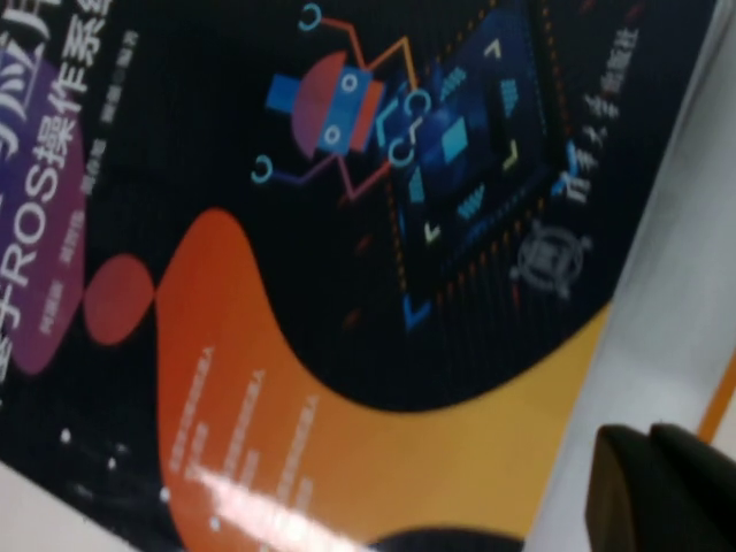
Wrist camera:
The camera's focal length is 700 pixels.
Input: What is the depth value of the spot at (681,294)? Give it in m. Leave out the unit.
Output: 0.15
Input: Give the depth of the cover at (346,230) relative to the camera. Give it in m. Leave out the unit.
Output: 0.19
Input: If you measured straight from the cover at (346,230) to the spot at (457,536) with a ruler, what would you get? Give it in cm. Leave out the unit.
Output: 8
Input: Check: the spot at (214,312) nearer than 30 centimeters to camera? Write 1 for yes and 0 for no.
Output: 1
